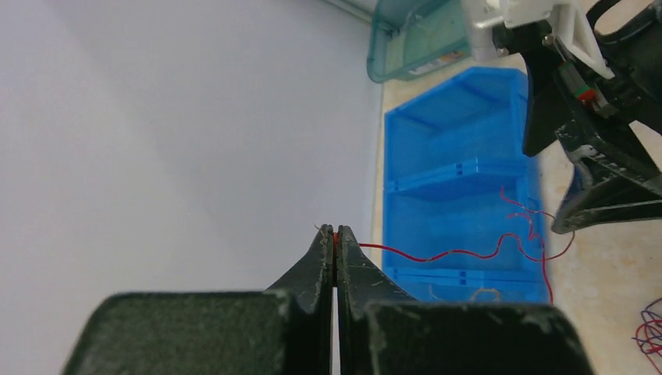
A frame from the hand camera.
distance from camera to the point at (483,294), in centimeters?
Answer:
~49.2 centimeters.
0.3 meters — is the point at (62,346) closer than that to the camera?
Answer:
No.
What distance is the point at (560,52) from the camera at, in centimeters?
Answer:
~18.5 centimeters.
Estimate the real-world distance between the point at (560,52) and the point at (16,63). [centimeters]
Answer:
~72.4 centimeters.
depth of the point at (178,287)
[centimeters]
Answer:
~62.1 centimeters.
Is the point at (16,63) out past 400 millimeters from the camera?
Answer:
Yes.
